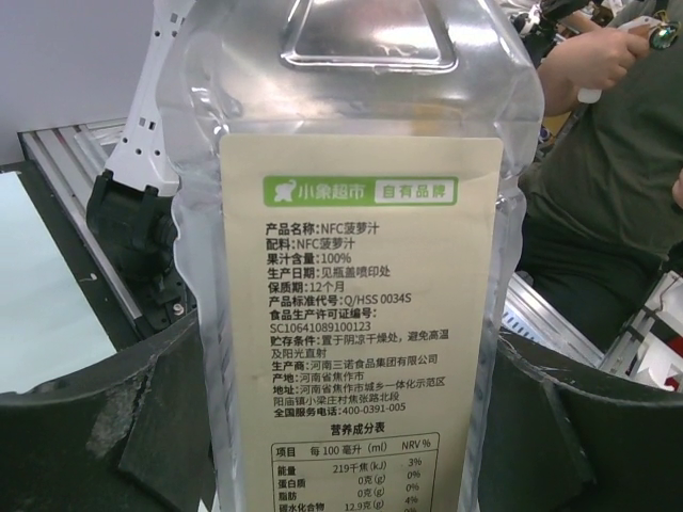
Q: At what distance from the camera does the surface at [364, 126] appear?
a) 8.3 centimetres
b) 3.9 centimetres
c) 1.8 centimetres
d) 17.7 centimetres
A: a
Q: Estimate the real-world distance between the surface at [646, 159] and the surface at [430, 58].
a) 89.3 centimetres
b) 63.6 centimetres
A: a
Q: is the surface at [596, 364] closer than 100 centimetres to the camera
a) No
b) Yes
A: b
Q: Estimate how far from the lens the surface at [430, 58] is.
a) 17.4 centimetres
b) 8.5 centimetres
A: b
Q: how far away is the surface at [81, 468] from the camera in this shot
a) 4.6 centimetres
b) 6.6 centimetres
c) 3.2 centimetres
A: b
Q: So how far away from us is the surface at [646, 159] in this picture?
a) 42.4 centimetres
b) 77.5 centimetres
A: b
